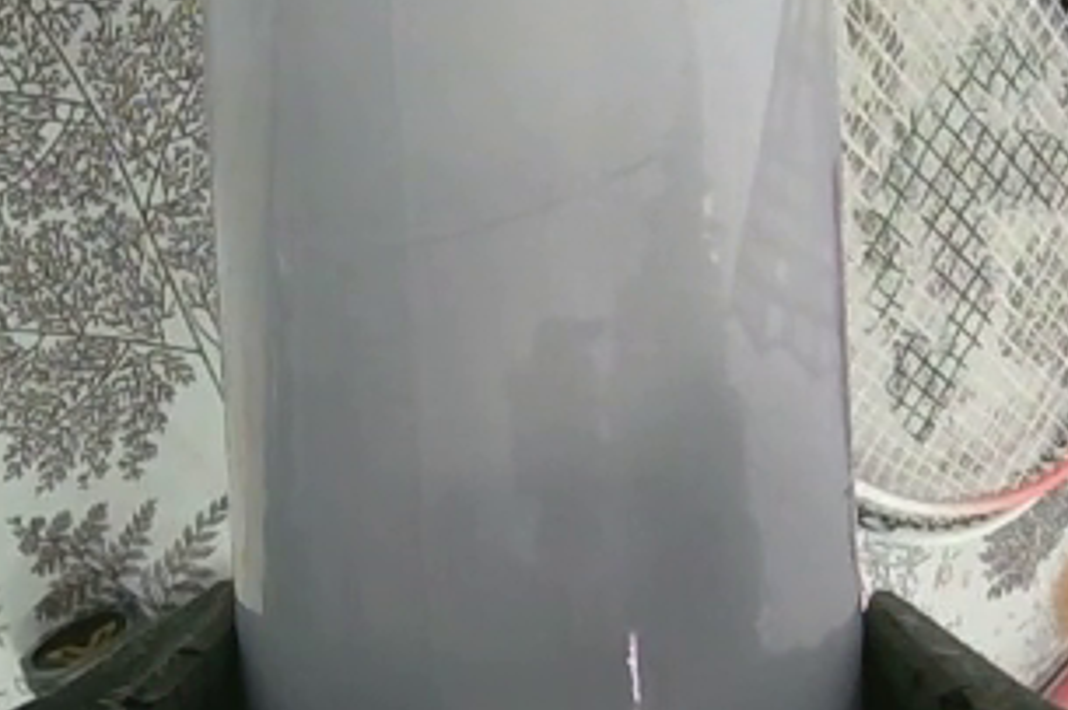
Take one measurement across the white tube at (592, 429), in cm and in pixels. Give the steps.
True span ≈ 5.4 cm
Endpoints: (234, 450), (842, 415)
Span in pixels = √((842 − 234)² + (450 − 415)²) = 609 px
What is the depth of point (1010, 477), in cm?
52.8
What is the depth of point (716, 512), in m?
0.112
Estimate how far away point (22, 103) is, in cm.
28.4
